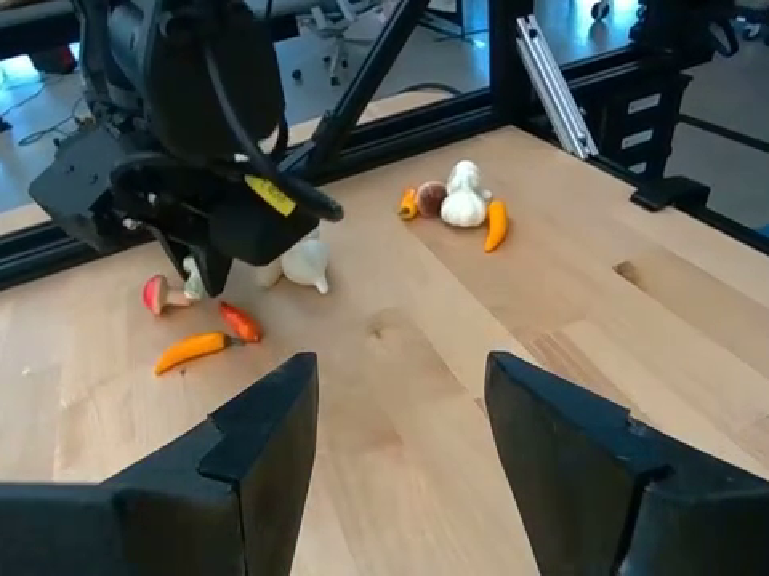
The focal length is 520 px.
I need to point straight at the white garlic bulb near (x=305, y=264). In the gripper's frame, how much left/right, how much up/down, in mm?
It's 51 millimeters to the left and 55 millimeters down.
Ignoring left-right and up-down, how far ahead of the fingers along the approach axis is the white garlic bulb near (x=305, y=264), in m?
0.267 meters along the approach axis.
